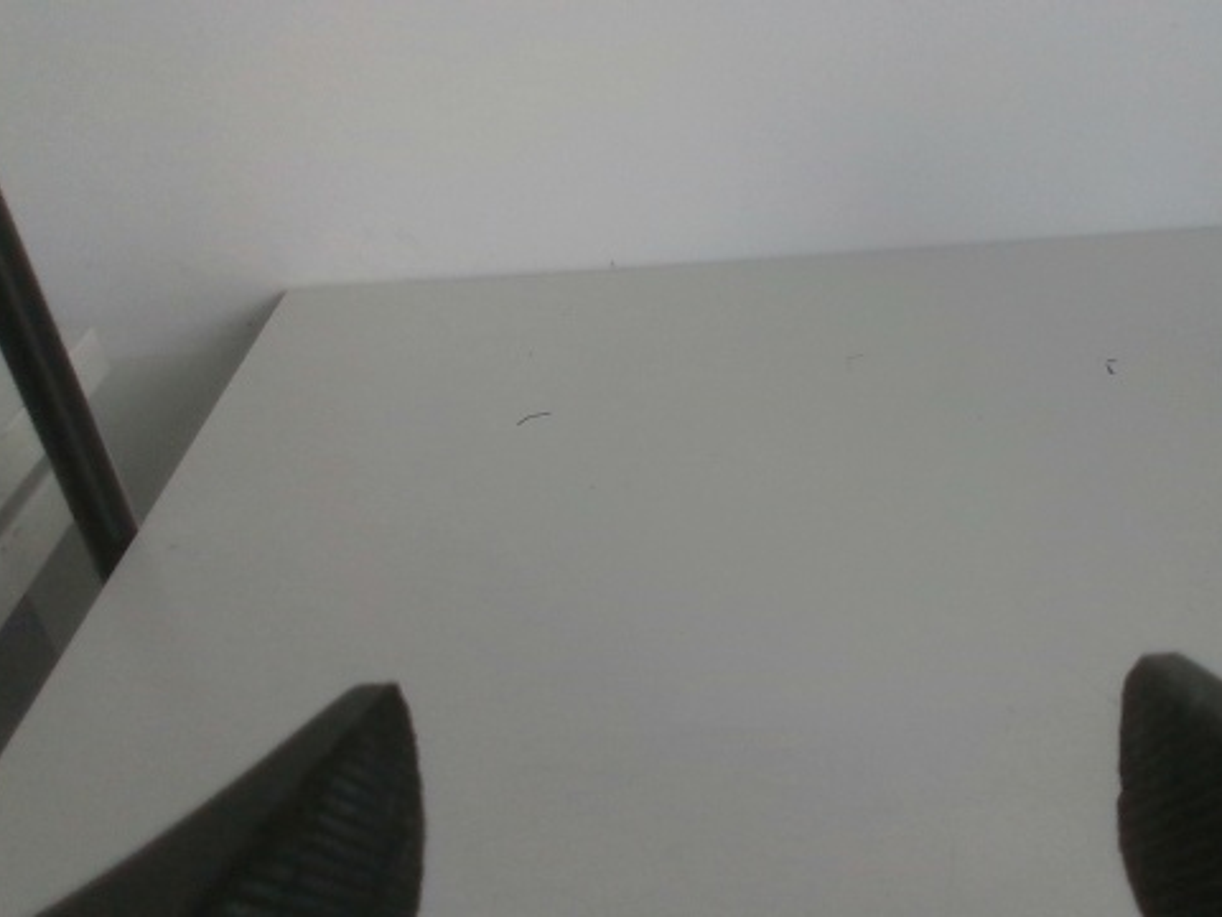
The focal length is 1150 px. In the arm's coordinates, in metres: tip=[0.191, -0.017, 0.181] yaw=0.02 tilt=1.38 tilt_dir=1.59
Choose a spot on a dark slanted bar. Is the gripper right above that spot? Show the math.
Dark slanted bar: pixel (21, 291)
Where the gripper would land: below the image
Offset right in the image ≈ -0.249 m
Offset up in the image ≈ 0.285 m
Image right, in the arm's axes = (cos(yaw), sin(yaw)) = (cos(0.02), sin(0.02)) = (1.000, 0.020)
Image up, in the arm's axes = (-sin(yaw), cos(yaw)) = (-0.020, 1.000)
Move = offset right × image right + offset up × image up = -0.249 × (1.000, 0.020) + 0.285 × (-0.020, 1.000) = (-0.255, 0.280) m
Goal = tip + move = (0.191, -0.017) + (-0.255, 0.280) = (-0.064, 0.263) m
Length of the move = √((-0.255)² + 0.280²) = 0.379 m
Lined up (within 0.02 m)? 0.379 ≥ 0.02, so no
